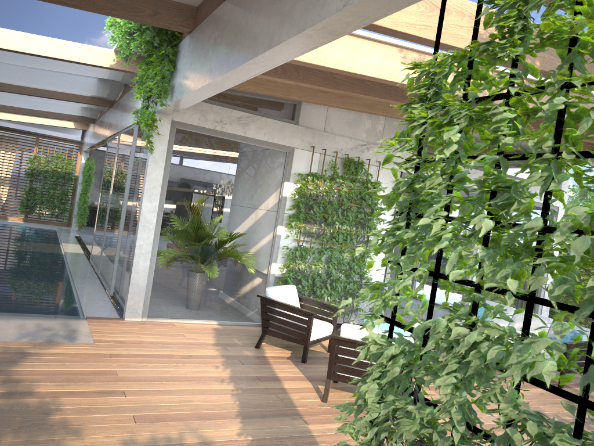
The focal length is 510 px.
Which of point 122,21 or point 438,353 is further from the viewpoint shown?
point 122,21

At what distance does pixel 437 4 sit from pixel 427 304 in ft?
9.82

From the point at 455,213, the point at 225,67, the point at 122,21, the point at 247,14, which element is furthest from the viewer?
the point at 455,213

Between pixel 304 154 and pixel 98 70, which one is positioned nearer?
pixel 304 154

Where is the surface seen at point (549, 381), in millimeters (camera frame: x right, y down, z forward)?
(630, 394, 1282)

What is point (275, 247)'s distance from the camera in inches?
296

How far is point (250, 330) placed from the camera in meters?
7.14

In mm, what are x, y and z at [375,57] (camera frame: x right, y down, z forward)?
(819, -1720, 5363)

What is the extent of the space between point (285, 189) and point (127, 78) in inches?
135

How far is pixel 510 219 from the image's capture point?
1588mm

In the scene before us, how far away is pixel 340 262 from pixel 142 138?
343 cm

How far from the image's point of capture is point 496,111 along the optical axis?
1628 millimetres

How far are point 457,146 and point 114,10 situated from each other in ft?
14.6

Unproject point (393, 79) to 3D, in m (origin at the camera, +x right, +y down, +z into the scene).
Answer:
(1.02, -1.53, 5.48)

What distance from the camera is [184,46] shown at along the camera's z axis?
5.61 meters

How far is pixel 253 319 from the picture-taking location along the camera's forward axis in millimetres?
7503

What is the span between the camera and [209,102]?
6904 millimetres

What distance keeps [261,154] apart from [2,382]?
14.3 feet

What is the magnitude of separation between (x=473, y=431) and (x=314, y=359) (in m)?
4.71

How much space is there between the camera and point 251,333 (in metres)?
6.98

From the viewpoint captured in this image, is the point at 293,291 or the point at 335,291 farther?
the point at 335,291

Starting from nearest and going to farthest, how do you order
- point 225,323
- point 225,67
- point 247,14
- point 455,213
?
point 247,14, point 225,67, point 225,323, point 455,213

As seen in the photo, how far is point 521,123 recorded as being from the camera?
5.25 ft
